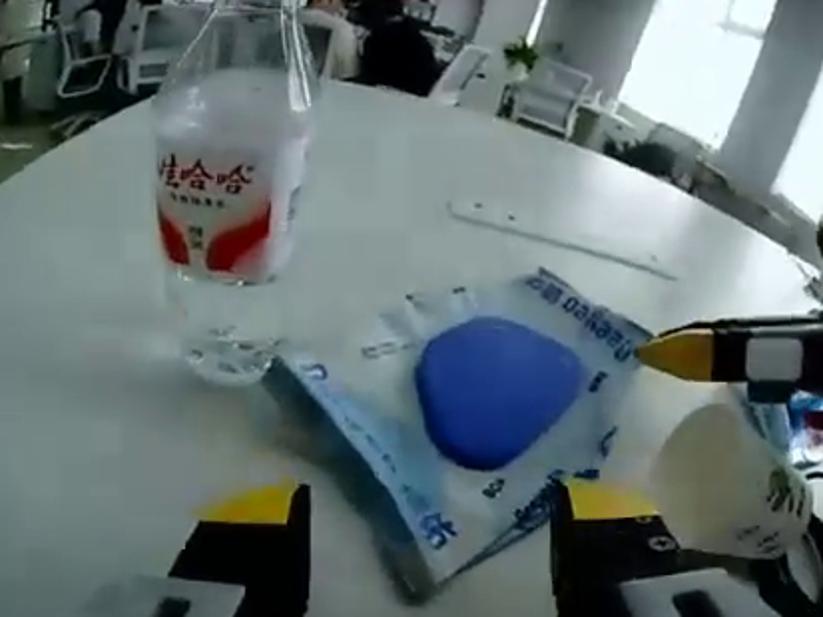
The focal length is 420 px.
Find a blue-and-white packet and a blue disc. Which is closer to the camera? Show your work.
Blue-and-white packet: pixel (441, 514), depth ≈ 14.5 cm
Blue disc: pixel (499, 383), depth ≈ 20.4 cm
Comparison: 14.5 < 20.4
Closer: blue-and-white packet
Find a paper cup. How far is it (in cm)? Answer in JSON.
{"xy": [710, 458], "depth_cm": 20.8}
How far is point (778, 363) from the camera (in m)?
0.157
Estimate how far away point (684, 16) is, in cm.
259.5
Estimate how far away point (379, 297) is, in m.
0.253
